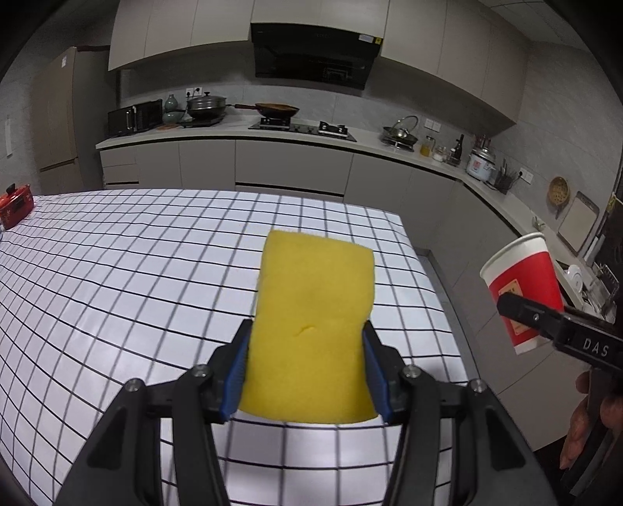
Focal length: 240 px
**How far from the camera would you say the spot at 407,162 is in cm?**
Approx. 142.9cm

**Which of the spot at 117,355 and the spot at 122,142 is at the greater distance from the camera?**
The spot at 122,142

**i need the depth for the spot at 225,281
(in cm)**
Approx. 28.9cm

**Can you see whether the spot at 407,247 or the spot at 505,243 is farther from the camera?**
The spot at 505,243

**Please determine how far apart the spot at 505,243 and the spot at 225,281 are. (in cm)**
Approx. 145.8cm

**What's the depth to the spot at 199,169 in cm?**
Approx. 147.5cm

